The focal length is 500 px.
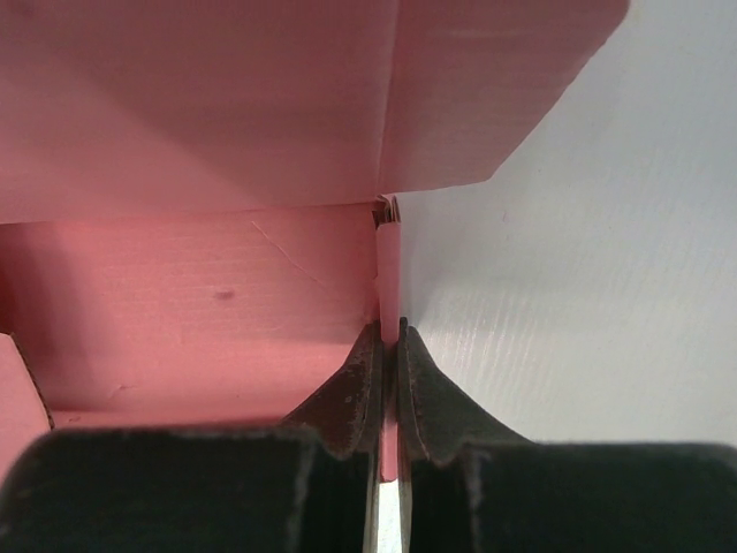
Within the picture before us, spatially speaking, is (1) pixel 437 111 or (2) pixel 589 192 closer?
(1) pixel 437 111

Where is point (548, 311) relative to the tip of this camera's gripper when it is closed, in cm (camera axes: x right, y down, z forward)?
(5.0, -0.6, 0.5)

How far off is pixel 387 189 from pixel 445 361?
0.066 meters

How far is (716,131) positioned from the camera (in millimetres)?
132

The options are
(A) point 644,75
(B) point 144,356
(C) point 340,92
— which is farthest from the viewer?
(B) point 144,356

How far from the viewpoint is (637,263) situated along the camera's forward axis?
148 mm

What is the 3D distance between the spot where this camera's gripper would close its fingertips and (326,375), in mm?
25

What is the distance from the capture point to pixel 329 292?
144mm

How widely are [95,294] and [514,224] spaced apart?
4.70 inches

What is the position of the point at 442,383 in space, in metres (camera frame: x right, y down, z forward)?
(0.015, 0.021, 0.097)

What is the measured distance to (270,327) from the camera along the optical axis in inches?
5.83

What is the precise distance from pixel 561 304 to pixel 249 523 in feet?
0.463

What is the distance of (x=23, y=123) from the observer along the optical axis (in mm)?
92

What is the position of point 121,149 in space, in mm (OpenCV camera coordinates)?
(-49, -25, 100)

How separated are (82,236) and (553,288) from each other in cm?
13.4

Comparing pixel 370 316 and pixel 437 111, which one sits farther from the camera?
pixel 370 316

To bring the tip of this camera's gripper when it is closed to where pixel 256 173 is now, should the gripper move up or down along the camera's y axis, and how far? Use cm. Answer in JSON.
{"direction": "up", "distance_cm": 4.0}

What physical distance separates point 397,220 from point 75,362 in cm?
10.4

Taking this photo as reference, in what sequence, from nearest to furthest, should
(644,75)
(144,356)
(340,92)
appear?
(340,92), (644,75), (144,356)

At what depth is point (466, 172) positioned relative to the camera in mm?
118

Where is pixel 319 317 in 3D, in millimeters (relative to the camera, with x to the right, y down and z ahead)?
(-14, 12, 148)

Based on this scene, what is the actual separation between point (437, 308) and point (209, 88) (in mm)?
91

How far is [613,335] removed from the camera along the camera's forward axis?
0.523 ft

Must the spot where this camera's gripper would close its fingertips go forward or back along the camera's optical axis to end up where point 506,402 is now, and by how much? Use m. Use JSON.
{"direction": "forward", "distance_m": 0.020}

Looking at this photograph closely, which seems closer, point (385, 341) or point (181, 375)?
point (385, 341)

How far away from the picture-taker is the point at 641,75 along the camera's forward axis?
0.409ft

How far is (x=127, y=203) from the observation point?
0.116 meters
